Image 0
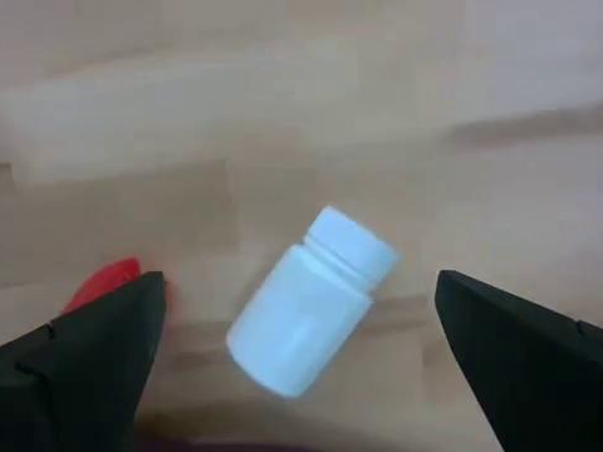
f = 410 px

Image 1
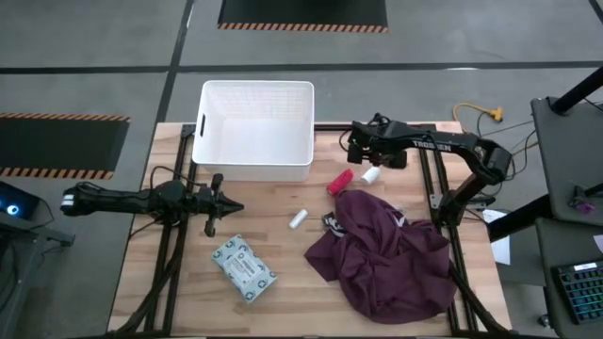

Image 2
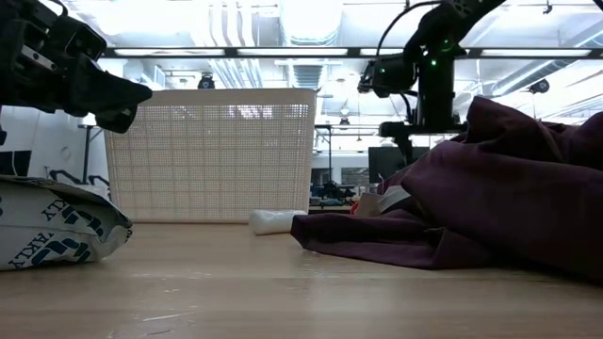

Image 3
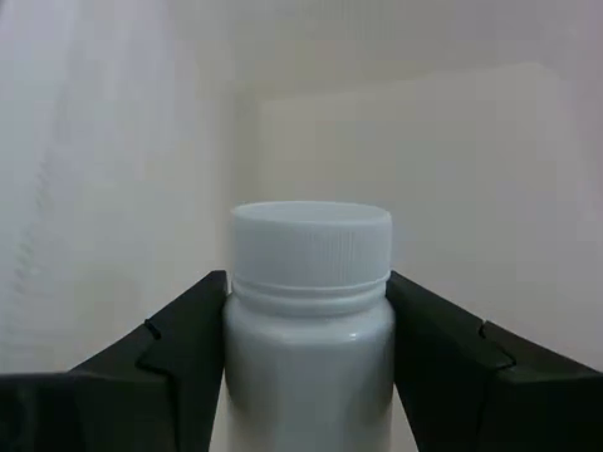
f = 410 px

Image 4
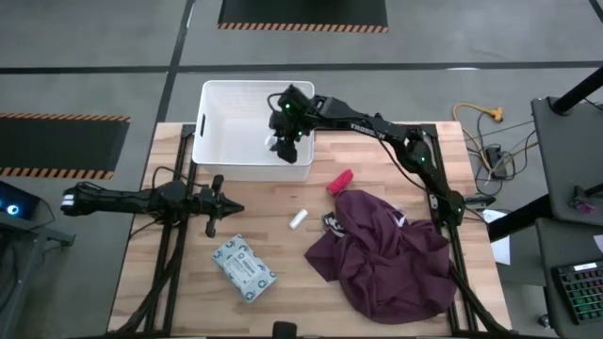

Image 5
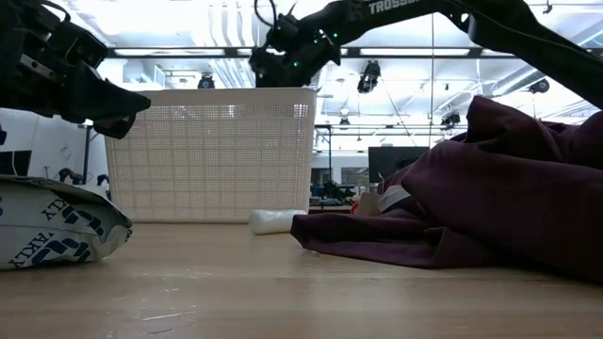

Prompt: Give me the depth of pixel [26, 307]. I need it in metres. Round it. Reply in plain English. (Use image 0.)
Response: Close to 0.18 meters.

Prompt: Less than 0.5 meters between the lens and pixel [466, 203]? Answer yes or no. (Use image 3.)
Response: Yes

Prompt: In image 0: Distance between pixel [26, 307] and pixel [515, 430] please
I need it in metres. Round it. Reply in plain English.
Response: Best guess: 0.20 meters.

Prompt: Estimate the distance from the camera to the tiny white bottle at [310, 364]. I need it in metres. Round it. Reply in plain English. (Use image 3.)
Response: I'd estimate 0.08 meters.

